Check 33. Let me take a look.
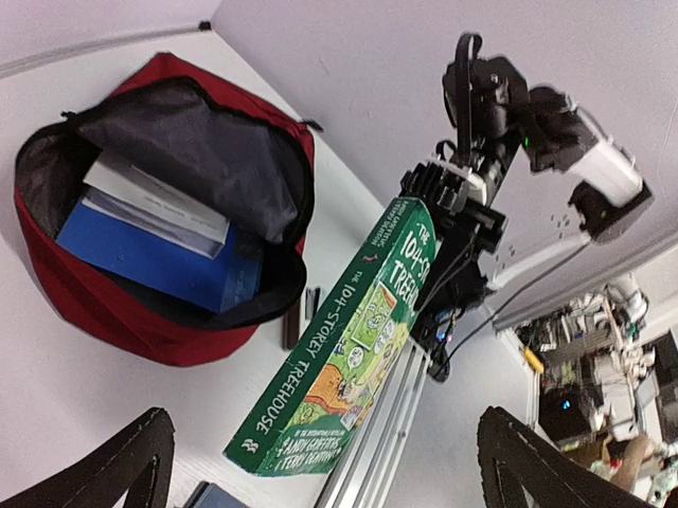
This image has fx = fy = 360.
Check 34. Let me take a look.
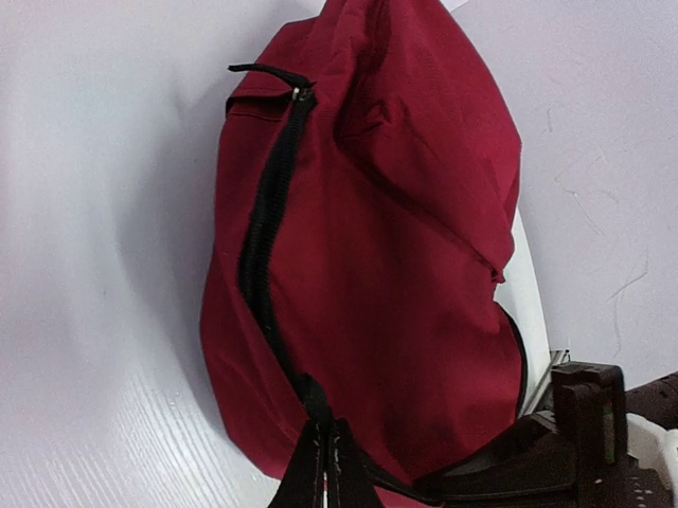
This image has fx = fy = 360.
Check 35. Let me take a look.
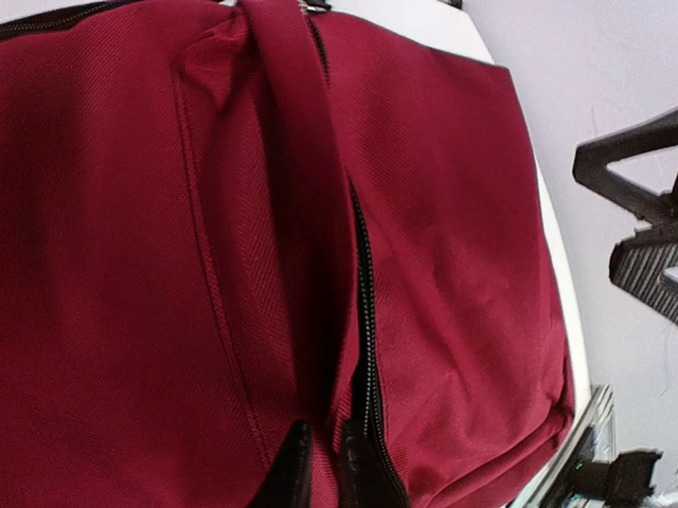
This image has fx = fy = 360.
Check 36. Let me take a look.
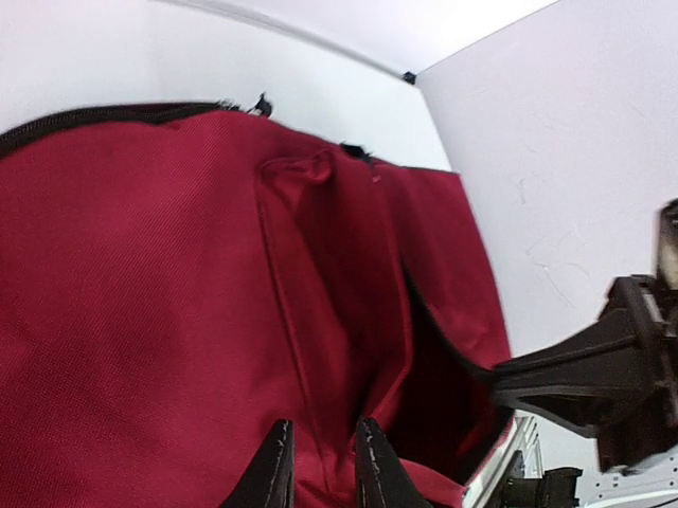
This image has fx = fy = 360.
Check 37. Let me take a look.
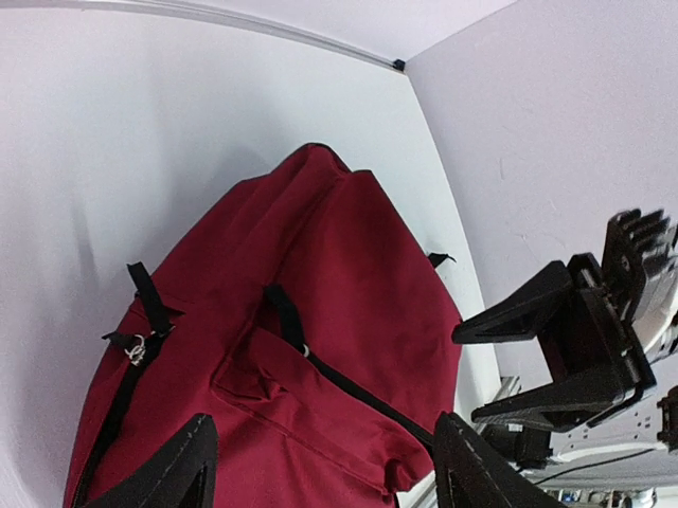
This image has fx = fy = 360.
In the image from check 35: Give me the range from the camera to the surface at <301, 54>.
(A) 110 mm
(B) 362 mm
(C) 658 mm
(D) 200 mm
A
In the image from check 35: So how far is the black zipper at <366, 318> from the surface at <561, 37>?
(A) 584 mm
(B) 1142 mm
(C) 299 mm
A
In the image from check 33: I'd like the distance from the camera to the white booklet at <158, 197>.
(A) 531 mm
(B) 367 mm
B
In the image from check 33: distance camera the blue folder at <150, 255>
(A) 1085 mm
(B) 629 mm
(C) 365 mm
C
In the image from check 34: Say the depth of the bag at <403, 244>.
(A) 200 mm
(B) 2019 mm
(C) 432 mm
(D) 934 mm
A
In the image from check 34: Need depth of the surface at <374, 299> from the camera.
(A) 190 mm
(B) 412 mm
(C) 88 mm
A
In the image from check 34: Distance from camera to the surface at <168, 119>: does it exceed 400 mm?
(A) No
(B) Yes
A
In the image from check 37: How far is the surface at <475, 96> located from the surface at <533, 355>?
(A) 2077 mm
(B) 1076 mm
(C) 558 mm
C
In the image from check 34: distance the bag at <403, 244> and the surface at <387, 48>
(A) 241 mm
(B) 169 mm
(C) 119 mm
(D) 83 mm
C
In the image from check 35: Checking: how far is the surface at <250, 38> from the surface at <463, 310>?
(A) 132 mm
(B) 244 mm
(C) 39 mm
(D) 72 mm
A
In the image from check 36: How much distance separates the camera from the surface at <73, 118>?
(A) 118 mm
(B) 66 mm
A
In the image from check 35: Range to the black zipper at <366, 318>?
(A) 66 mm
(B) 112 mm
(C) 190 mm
B
